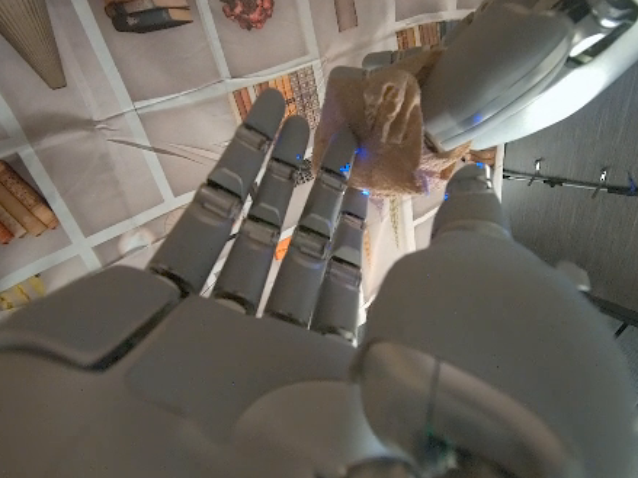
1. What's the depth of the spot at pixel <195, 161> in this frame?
0.586 meters
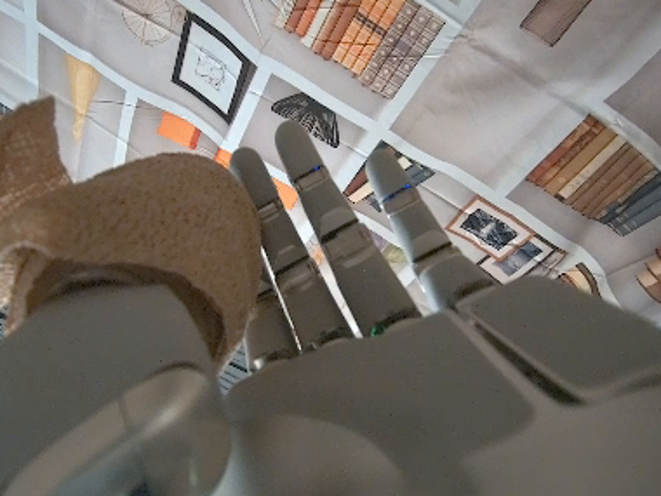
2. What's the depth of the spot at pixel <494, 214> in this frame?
0.660 meters
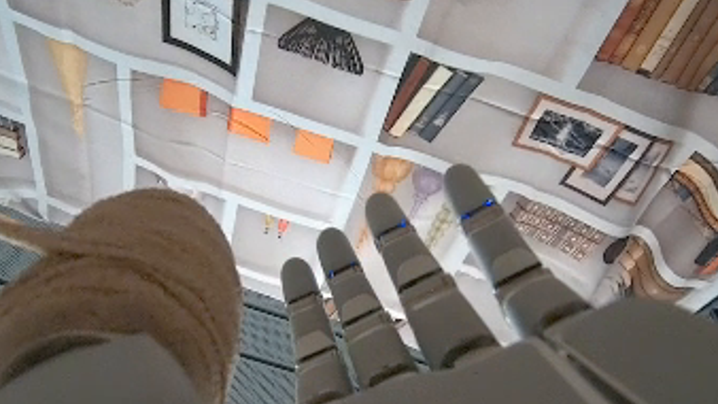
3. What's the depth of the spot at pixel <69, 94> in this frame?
0.675 meters
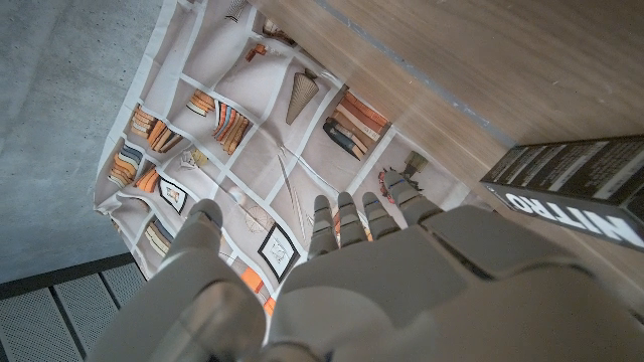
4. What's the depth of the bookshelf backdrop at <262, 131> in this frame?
0.627 meters
